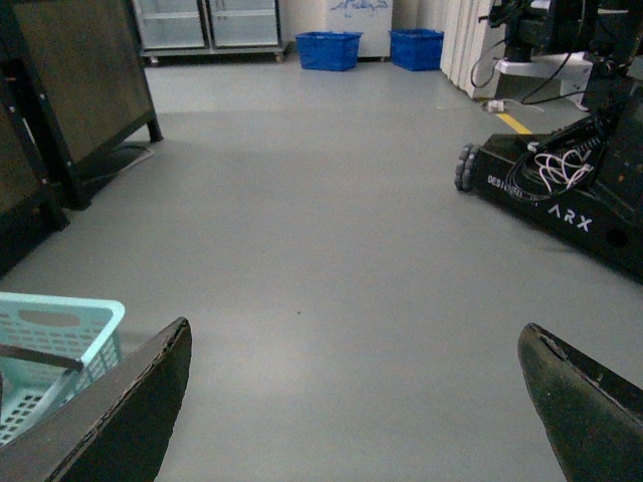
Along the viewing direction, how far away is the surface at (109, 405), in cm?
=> About 7 centimeters from the camera.
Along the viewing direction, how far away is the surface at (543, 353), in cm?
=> About 9 centimeters from the camera.
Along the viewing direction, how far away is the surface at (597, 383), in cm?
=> About 8 centimeters from the camera.
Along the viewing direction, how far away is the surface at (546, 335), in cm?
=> About 9 centimeters from the camera.
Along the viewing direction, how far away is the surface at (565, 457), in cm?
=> About 8 centimeters from the camera.
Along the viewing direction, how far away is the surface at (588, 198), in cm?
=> About 93 centimeters from the camera.
